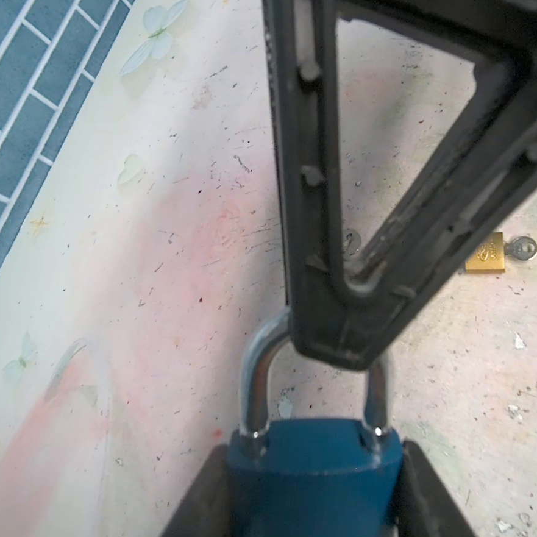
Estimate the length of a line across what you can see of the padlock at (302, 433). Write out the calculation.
True size: about 3.4 cm
Opposite edges: (234, 433), (397, 433)
Size in the image = 397 - 234 = 163 px
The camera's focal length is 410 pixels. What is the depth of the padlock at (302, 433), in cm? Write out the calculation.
Distance from the camera = focal length * true size / size in the image = 410 * 3.4 / 163 = 8.6 cm
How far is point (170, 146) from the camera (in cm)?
40.7
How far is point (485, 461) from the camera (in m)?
0.196
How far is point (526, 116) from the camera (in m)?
0.064
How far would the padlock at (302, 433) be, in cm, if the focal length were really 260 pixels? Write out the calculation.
Distance from the camera = focal length * true size / size in the image = 260 * 3.4 / 163 = 5.4 cm
